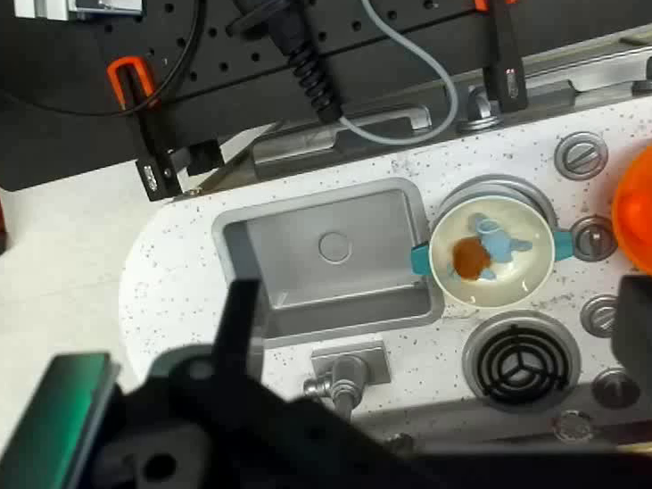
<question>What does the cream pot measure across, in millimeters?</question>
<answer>Roughly 126 millimeters.</answer>
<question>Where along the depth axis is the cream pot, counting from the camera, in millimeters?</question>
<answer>The cream pot sits about 695 millimeters away.</answer>
